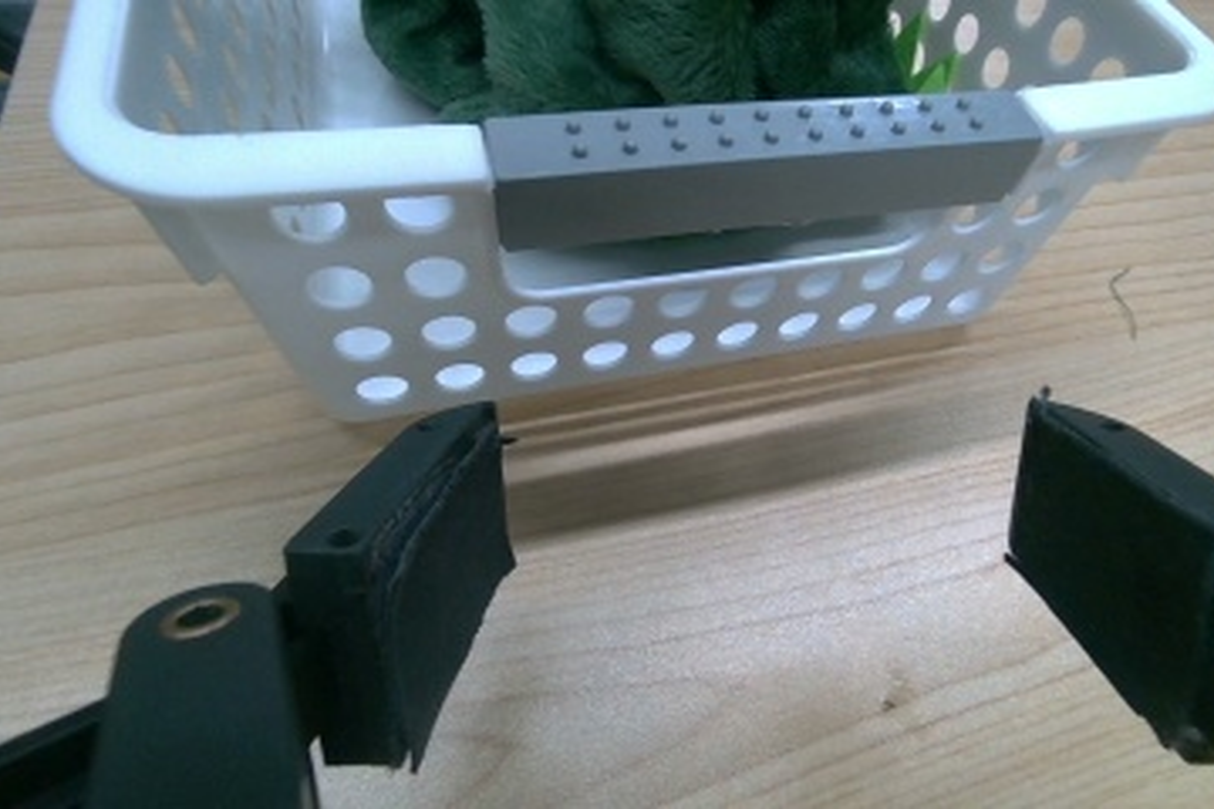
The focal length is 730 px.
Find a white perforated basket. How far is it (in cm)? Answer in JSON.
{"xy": [645, 338], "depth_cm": 14.5}
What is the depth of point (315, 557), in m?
0.063
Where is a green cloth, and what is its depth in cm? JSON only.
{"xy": [645, 52], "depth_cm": 13.1}
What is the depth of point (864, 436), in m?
0.164
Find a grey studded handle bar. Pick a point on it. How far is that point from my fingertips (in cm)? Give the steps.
Where the fingertips would meet: pixel (747, 453), depth: about 11.4 cm
Grey studded handle bar: pixel (763, 160), depth: about 9.5 cm
Forward = object depth - fingertip depth = 9.5 - 11.4 = -1.9 cm
Right of the fingertips: about 0.1 cm
Down from the fingertips: about -3.9 cm
Straight-line distance = sqrt(forward^2 + right^2 + down^2) = sqrt((-1.9)^2 + 0.1^2 + (-3.9)^2) = 4.3 cm
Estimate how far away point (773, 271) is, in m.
0.137
